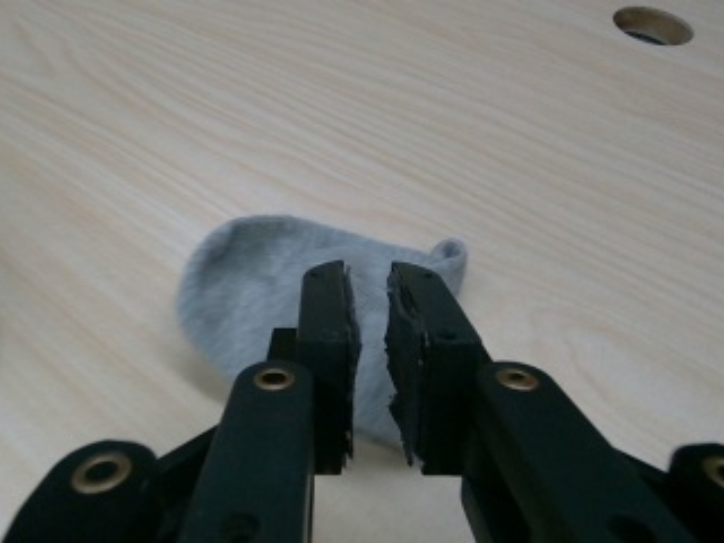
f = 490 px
From where the picture was taken, the spot at pixel (x=50, y=288) is about 183 mm away.
From where the picture was taken, the spot at pixel (x=82, y=272) is about 189 mm away.
From where the picture was taken, the spot at pixel (x=700, y=263) is about 218 mm away.
From where the picture was taken, the spot at pixel (x=254, y=417) is about 62 mm away.
